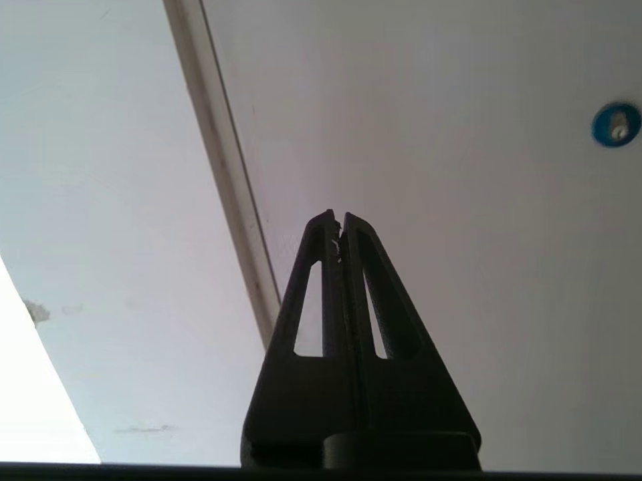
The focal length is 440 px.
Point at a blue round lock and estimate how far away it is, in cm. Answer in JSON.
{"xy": [616, 125], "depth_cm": 49.7}
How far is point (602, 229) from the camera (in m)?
0.54
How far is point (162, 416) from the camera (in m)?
0.76
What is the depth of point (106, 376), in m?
0.76
